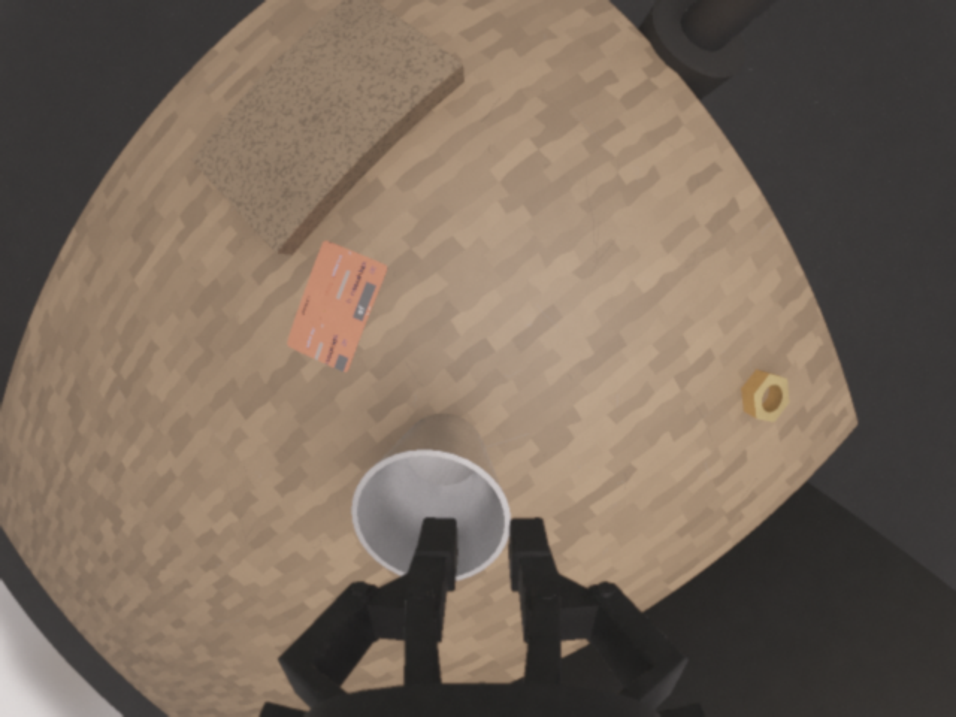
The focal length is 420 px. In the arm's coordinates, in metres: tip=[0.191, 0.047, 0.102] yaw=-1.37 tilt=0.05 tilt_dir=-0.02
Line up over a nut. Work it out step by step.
Nut: pixel (773, 398)
Spot straight below the gripper: (480, 392)
Gap right in the picture ≈ 0.255 m
Gap up in the picture ≈ -0.008 m
Picture right, in the arm's axes = (cos(yaw), sin(yaw)) = (cos(-1.37), sin(-1.37)) = (0.199, -0.980)
Picture up, in the arm's axes = (-sin(yaw), cos(yaw)) = (0.980, 0.199)
Move = gap right × picture right + gap up × picture up = 0.255 × (0.199, -0.980) + (-0.008) × (0.980, 0.199) = (0.043, -0.251) m
Target = tip + move = (0.191, 0.047) + (0.043, -0.251) = (0.234, -0.204) m
Length of the move = √(0.043² + (-0.251)²) = 0.255 m
Lined up to begin with (within 0.02 m)? 0.255 ≥ 0.02, so no
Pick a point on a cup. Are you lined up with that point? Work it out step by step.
Cup: pixel (432, 495)
Spot straight below the gripper: (480, 392)
Gap right in the picture ≈ -0.036 m
Gap up in the picture ≈ -0.075 m
Picture right, in the arm's axes = (cos(yaw), sin(yaw)) = (cos(-1.37), sin(-1.37)) = (0.199, -0.980)
Picture up, in the arm's axes = (-sin(yaw), cos(yaw)) = (0.980, 0.199)
Move = gap right × picture right + gap up × picture up = -0.036 × (0.199, -0.980) + (-0.075) × (0.980, 0.199) = (-0.081, 0.020) m
Target = tip + move = (0.191, 0.047) + (-0.081, 0.020) = (0.110, 0.067) m
Length of the move = √((-0.081)² + 0.020²) = 0.083 m
Lined up (within 0.02 m)? 0.083 ≥ 0.02, so no
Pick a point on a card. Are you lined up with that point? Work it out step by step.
Card: pixel (336, 305)
Spot straight below the gripper: (480, 392)
Gap right in the picture ≈ -0.106 m
Gap up in the picture ≈ 0.065 m
Picture right, in the arm's axes = (cos(yaw), sin(yaw)) = (cos(-1.37), sin(-1.37)) = (0.199, -0.980)
Picture up, in the arm's axes = (-sin(yaw), cos(yaw)) = (0.980, 0.199)
Move = gap right × picture right + gap up × picture up = -0.106 × (0.199, -0.980) + 0.065 × (0.980, 0.199) = (0.043, 0.117) m
Target = tip + move = (0.191, 0.047) + (0.043, 0.117) = (0.234, 0.164) m
Length of the move = √(0.043² + 0.117²) = 0.125 m
Lined up (within 0.02 m)? 0.125 ≥ 0.02, so no
